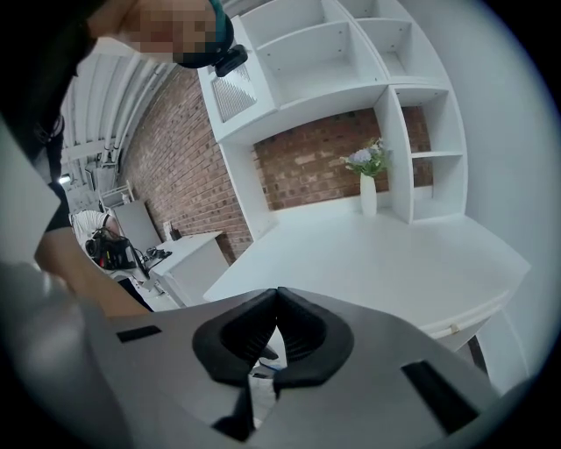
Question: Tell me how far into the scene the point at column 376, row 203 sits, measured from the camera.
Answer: 520mm

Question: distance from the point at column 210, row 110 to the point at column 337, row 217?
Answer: 782mm

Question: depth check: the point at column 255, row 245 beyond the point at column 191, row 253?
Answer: no

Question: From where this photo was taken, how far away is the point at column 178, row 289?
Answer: 758mm

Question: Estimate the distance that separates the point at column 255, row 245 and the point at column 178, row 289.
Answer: 738mm

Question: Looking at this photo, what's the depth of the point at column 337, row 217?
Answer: 651mm

